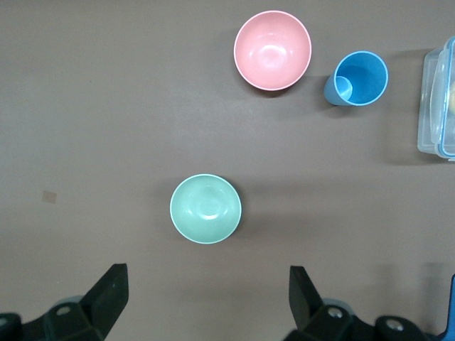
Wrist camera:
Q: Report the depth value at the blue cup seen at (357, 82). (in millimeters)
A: 505 mm
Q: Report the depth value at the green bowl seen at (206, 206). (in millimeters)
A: 569 mm
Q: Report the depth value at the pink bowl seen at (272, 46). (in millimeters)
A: 517 mm
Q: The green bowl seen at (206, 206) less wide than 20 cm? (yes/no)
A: yes
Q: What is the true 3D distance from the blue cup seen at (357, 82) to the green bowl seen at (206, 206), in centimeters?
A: 37.6 cm
